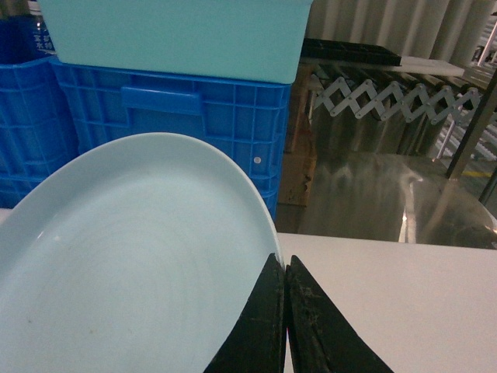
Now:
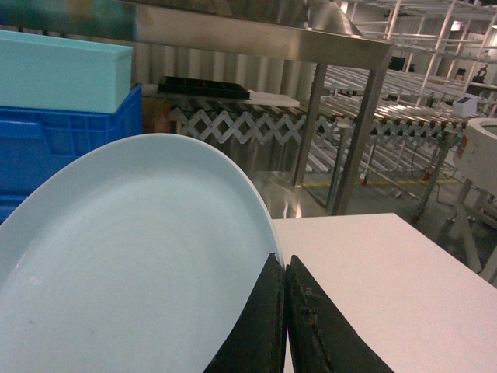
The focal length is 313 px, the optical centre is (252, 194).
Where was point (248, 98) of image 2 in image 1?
[397, 64]
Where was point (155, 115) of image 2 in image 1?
[303, 84]
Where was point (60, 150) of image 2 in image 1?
[218, 131]
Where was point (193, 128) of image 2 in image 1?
[328, 99]
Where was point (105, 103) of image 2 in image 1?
[285, 69]
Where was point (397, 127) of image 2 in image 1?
out of view
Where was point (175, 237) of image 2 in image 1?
moved
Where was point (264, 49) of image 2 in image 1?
out of view
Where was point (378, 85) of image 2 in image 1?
out of view
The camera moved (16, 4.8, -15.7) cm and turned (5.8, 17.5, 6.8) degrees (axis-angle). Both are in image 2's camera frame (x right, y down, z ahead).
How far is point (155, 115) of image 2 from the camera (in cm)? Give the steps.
Match in image 1: (303, 84)
Lens distortion: small
Corrected for the turn = (303, 84) rotated by (-5.8, -17.5, -6.8) degrees = (195, 119)
Shift in x = 195 - 155 = 40 px
Pixels from centre = 195 - 252 = -57 px
Depth = (focal length * move right - pixels from centre * move ahead) / shift = (313 * 16 - (-57) * (-15.7)) / 40 = (5008 - 894.9) / 40 = 4113.1 / 40 = 102.8 cm
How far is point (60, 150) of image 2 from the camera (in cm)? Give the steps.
Match in image 1: (218, 131)
Lens distortion: small
Corrected for the turn = (218, 131) rotated by (-5.8, -17.5, -6.8) degrees = (110, 170)
Shift in x = 110 - 60 = 50 px
Pixels from centre = 110 - 252 = -142 px
Depth = (focal length * move right - pixels from centre * move ahead) / shift = (313 * 16 - (-142) * (-15.7)) / 50 = (5008 - 2229.4) / 50 = 2778.6 / 50 = 55.6 cm
